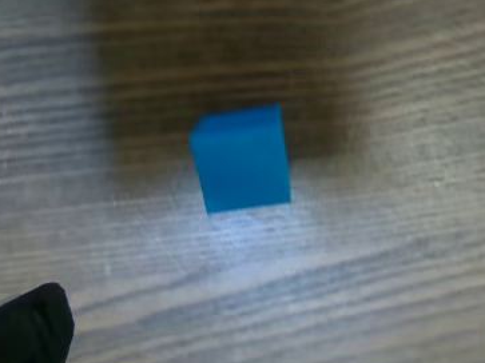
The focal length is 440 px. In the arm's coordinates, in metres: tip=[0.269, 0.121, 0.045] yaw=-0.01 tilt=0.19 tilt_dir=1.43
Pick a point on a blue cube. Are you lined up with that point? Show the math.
Blue cube: pixel (242, 159)
Spot straight below the gripper: (281, 206)
Gap right in the picture ≈ -0.011 m
Gap up in the picture ≈ 0.026 m
Picture right, in the arm's axes = (cos(yaw), sin(yaw)) = (cos(-0.01), sin(-0.01)) = (1.000, -0.010)
Picture up, in the arm's axes = (-sin(yaw), cos(yaw)) = (0.010, 1.000)
Move = gap right · picture right + gap up · picture up = -0.011 · (1.000, -0.010) + 0.026 · (0.010, 1.000) = (-0.011, 0.026) m
Target = tip + move = (0.269, 0.121) + (-0.011, 0.026) = (0.258, 0.147) m
Distance to move = √((-0.011)² + 0.026²) = 0.028 m
Lined up (within 0.02 m)? 0.028 ≥ 0.02, so no
